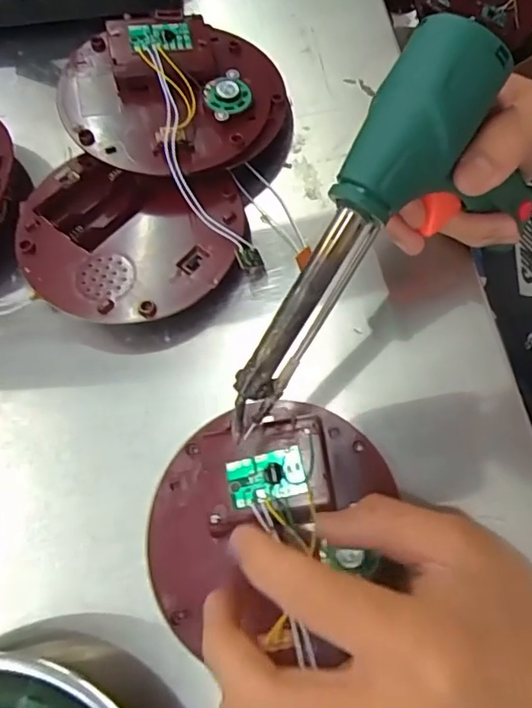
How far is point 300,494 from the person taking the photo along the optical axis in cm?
26.7

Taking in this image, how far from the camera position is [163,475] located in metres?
0.30

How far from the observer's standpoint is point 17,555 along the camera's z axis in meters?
0.30

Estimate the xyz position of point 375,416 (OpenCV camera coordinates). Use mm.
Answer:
(123, 67, 615)

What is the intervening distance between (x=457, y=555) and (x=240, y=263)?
17.8 cm

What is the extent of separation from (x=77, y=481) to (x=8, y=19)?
322mm

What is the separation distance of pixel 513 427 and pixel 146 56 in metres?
0.49

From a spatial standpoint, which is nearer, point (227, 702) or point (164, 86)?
point (227, 702)

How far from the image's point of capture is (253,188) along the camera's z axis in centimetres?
33.8

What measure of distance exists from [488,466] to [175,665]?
15.12 inches

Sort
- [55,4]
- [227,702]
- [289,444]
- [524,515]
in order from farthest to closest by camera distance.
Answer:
[524,515] → [55,4] → [289,444] → [227,702]

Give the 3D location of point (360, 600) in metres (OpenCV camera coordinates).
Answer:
(0.033, 0.083, 0.200)

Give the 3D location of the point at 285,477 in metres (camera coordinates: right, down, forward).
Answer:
(0.010, 0.057, 0.269)

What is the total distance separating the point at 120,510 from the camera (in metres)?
0.30

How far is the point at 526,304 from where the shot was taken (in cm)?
43.9

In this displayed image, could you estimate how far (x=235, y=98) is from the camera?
0.32m

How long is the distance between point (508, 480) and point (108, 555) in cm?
42.2

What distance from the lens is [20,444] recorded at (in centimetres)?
31.9

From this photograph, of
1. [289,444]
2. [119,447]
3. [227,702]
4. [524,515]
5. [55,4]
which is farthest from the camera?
[524,515]

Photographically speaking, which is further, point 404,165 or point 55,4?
point 55,4

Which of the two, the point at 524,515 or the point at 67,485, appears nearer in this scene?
the point at 67,485

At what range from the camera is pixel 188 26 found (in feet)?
1.06

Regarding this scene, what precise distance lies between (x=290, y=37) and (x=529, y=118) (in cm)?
20.9
